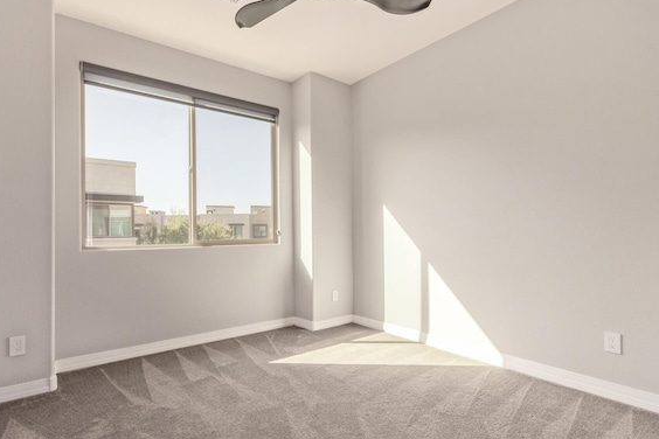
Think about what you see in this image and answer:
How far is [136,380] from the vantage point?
2.53 m

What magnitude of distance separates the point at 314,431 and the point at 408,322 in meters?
1.79

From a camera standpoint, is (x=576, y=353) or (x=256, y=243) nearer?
(x=576, y=353)

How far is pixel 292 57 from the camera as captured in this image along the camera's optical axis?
351cm

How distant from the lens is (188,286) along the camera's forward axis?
3.28 m

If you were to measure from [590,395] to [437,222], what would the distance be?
155 cm

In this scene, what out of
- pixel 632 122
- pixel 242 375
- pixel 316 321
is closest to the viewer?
pixel 632 122

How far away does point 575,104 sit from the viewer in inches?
96.0

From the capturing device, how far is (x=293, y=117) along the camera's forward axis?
4053 millimetres

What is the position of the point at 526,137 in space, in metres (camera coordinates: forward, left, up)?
(2.67, -1.37, 0.57)

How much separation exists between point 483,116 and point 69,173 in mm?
3122

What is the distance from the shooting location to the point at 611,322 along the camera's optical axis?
2272mm

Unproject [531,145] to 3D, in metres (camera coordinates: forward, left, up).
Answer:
(2.65, -1.39, 0.51)

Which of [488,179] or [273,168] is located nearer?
[488,179]

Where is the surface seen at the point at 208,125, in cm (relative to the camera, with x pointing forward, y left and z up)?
(354, 114, 88)

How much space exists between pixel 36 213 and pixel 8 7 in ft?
4.17

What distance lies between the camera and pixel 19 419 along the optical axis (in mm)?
1999

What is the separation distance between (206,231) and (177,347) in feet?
3.40

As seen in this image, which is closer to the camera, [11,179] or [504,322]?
[11,179]

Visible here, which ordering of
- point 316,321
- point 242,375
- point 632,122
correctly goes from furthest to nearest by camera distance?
point 316,321, point 242,375, point 632,122

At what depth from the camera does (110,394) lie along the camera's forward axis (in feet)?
7.57

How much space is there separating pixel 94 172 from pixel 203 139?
0.97 m

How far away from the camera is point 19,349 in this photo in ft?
7.44
